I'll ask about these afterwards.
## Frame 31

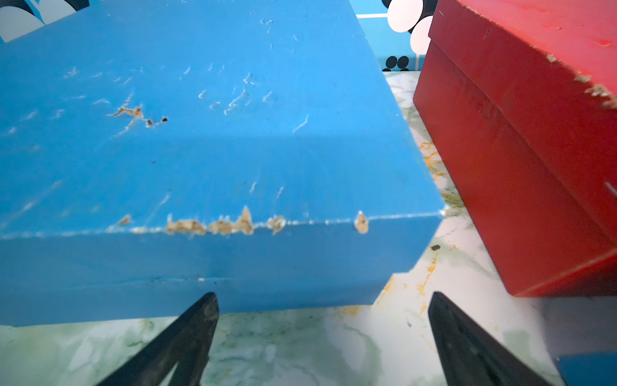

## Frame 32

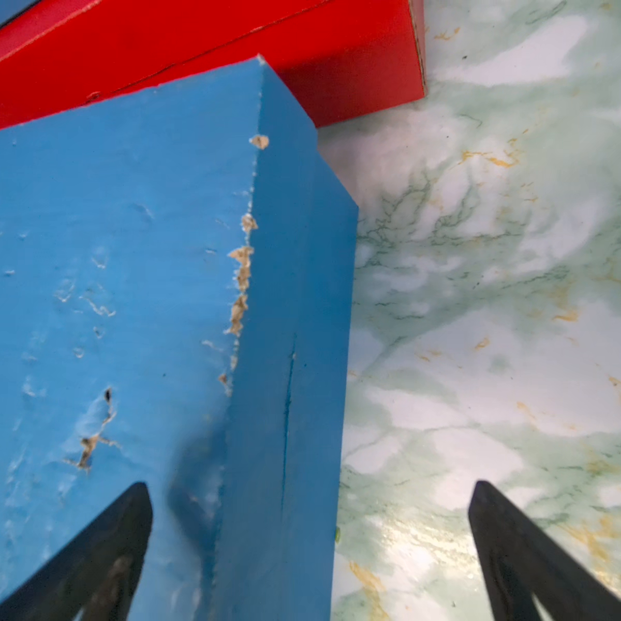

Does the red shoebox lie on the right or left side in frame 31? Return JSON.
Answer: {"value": "right"}
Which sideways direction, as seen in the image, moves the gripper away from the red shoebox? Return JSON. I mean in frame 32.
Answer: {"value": "right"}
